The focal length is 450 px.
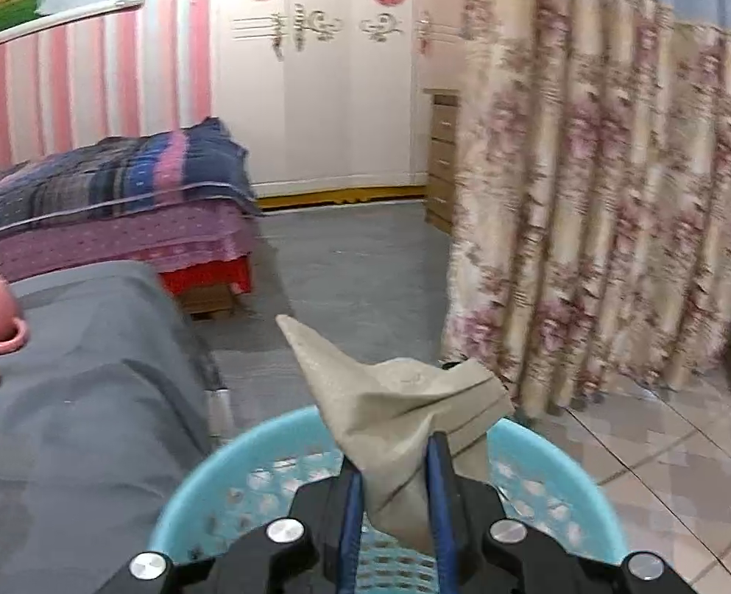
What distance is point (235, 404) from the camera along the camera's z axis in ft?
3.544

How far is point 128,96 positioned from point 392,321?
2.570 meters

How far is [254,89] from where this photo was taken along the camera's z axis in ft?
7.778

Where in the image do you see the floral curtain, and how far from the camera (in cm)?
[599, 227], 77.1 cm

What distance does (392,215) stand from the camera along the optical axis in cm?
258.5

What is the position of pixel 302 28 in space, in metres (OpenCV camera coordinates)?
(-0.383, -1.569, 2.300)

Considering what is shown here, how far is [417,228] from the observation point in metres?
2.341

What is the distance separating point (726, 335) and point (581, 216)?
0.671m

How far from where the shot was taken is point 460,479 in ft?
0.302

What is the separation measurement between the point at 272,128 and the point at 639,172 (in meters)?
2.188

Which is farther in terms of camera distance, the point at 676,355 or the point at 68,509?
the point at 676,355

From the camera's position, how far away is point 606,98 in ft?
2.190

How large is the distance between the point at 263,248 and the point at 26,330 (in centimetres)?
171.9

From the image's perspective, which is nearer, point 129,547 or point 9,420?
point 129,547

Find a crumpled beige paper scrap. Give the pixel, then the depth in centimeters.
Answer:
(400, 419), 11.2 centimeters

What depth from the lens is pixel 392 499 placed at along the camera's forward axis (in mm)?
101

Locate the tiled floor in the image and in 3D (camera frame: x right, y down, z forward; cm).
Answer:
(724, 507), at (78.0, 44.8, 67.6)

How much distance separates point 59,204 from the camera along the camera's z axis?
3.653ft

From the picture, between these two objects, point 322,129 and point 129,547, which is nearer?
point 129,547

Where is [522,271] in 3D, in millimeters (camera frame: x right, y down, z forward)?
(286, -48, 798)
